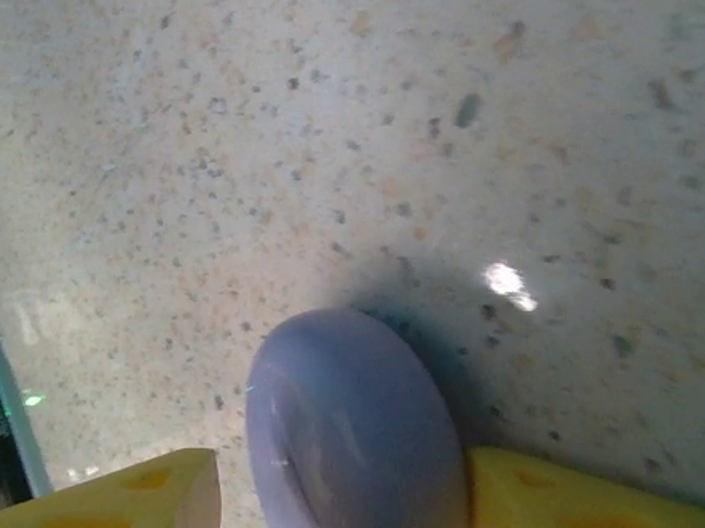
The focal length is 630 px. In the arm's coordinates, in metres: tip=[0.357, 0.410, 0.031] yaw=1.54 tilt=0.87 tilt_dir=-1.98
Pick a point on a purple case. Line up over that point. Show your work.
Purple case: at (353, 480)
Where the gripper would land: (340, 479)
Offset right in the picture ≈ 0.006 m
Offset up in the picture ≈ 0.003 m
Picture right, in the arm's axes = (cos(yaw), sin(yaw)) = (cos(1.54), sin(1.54)) = (0.031, 1.000)
Picture up, in the arm's axes = (-sin(yaw), cos(yaw)) = (-1.000, 0.031)
Move = offset right * picture right + offset up * picture up = 0.006 * (0.031, 1.000) + 0.003 * (-1.000, 0.031) = (-0.003, 0.006) m
Goal = tip + move = (0.357, 0.410) + (-0.003, 0.006) = (0.354, 0.416) m
Distance to move = sqrt((-0.003)^2 + 0.006^2) = 0.007 m
Already lined up (within 0.02 m)? 0.007 < 0.02, so yes
